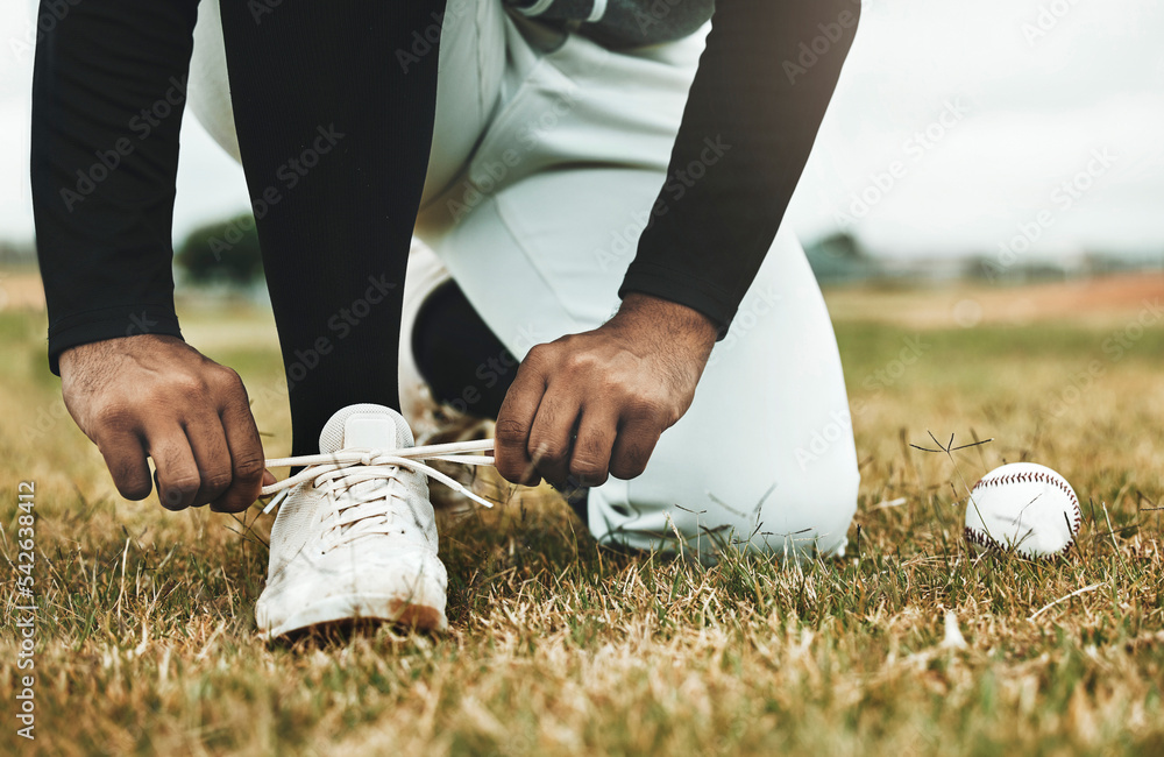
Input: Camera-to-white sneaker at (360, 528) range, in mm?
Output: about 696 millimetres
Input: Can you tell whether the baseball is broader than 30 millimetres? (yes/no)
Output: yes
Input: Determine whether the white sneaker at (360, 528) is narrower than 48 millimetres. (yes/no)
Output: no
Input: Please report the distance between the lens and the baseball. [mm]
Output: about 813 millimetres
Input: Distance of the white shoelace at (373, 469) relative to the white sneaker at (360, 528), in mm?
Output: about 39 millimetres
